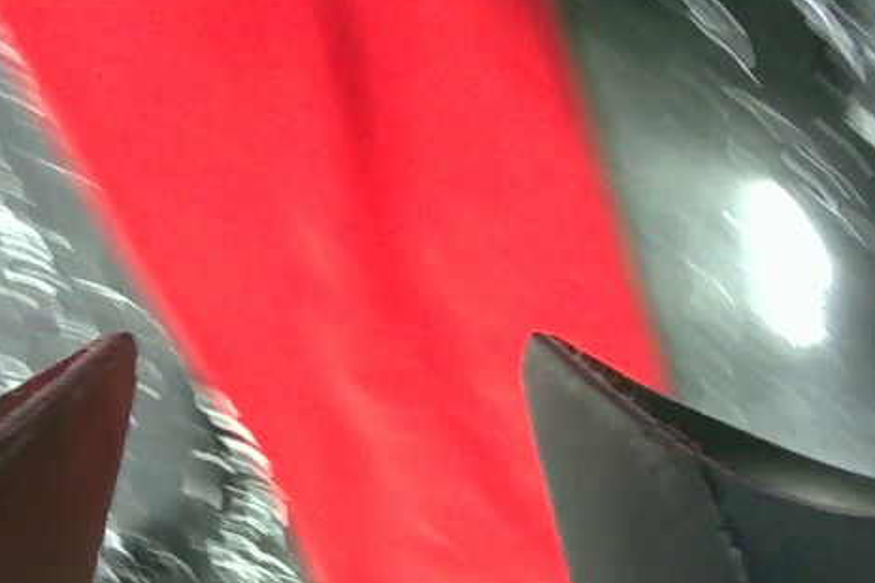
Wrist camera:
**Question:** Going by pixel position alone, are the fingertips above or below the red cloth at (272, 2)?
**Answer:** below

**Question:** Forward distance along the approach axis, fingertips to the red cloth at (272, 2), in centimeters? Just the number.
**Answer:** 15.0

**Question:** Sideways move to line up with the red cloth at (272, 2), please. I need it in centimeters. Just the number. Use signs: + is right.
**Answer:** -2.0

